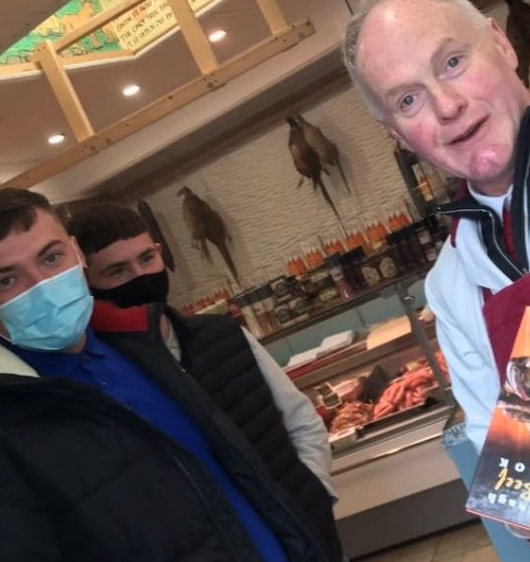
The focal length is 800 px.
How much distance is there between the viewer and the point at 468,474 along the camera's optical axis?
1.83m

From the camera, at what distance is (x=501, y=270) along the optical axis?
1.28 metres

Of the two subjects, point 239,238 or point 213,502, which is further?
point 239,238

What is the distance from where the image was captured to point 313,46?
252 inches

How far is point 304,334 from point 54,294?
331 cm

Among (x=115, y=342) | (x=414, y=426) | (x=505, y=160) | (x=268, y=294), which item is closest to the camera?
(x=505, y=160)

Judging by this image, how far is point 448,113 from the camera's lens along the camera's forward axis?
124cm

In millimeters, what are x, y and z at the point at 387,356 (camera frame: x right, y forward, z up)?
(710, 4577, -440)

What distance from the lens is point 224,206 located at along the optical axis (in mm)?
7204

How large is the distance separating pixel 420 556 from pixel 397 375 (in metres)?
1.03

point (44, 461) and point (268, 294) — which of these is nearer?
point (44, 461)

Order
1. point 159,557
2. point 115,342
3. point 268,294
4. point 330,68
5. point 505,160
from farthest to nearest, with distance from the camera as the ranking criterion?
point 330,68 → point 268,294 → point 115,342 → point 159,557 → point 505,160

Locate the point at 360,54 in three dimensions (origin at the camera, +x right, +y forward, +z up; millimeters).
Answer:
(162, 1359, 383)

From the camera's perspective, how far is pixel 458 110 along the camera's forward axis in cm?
124

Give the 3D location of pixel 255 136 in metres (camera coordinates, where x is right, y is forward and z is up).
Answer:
(-0.08, 7.01, 1.26)

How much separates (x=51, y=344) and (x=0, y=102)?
3712mm

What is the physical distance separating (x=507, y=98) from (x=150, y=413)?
1.04 meters

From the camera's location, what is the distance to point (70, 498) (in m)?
1.60

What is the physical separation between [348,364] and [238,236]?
2.77 meters

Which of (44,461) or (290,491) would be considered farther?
(290,491)

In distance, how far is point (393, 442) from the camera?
171 inches

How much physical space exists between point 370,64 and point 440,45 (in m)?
0.12

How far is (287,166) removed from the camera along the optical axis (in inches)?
272
